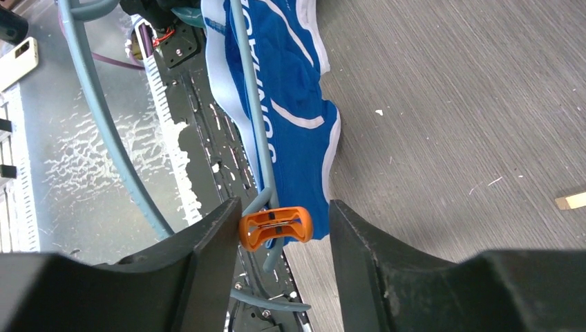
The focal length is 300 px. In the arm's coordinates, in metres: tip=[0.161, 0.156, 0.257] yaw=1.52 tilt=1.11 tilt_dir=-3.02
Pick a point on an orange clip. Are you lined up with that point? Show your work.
Orange clip: at (285, 221)
Going straight down, the gripper lands at: (288, 207)
Offset right in the image ~ -0.002 m
Offset up in the image ~ -0.007 m
Image right, in the arm's axes = (cos(yaw), sin(yaw)) = (cos(1.52), sin(1.52)) = (0.051, 0.999)
Image up, in the arm's axes = (-sin(yaw), cos(yaw)) = (-0.999, 0.051)
Move = offset right * image right + offset up * image up = -0.002 * (0.051, 0.999) + (-0.007) * (-0.999, 0.051) = (0.007, -0.002) m
New position = tip + move = (0.161, 0.156) + (0.007, -0.002) = (0.168, 0.154) m
Length of the move = sqrt(0.007**2 + (-0.002)**2) = 0.007 m
Lined up (within 0.02 m)? 0.007 < 0.02, so yes
